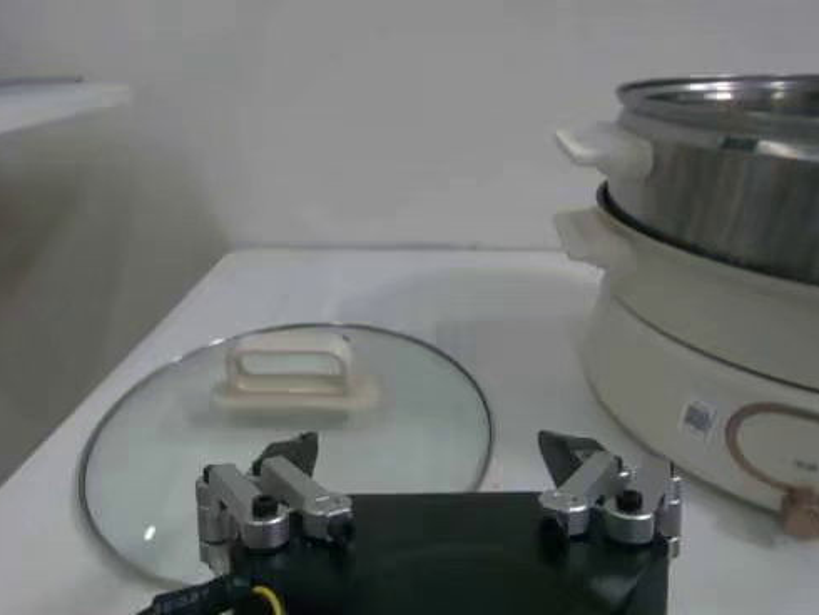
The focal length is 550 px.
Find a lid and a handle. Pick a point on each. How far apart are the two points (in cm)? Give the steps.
Lid: at (353, 383), depth ≈ 38.3 cm
Handle: at (605, 147), depth ≈ 32.1 cm
Difference across the image ≈ 21.2 cm
Depth difference = 38.3 - 32.1 = 6.2 cm
Straight-line distance = sqrt(difference across the image^2 + depth difference^2) = sqrt(21.2^2 + 6.2^2) = 22.1 cm
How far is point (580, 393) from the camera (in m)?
0.436
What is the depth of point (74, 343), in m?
0.819
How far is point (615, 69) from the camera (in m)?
0.608
